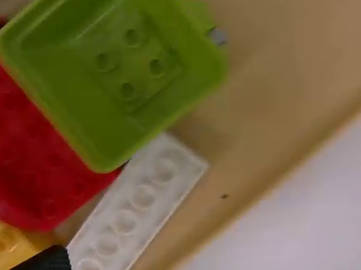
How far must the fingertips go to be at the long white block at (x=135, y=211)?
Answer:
80 mm.
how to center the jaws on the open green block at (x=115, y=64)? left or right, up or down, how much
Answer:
47 mm to the left; 41 mm up.
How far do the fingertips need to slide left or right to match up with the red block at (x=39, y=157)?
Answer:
82 mm to the left.
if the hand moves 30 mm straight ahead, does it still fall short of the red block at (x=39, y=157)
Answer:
Yes.
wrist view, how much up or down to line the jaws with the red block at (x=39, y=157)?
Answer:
3 mm up.
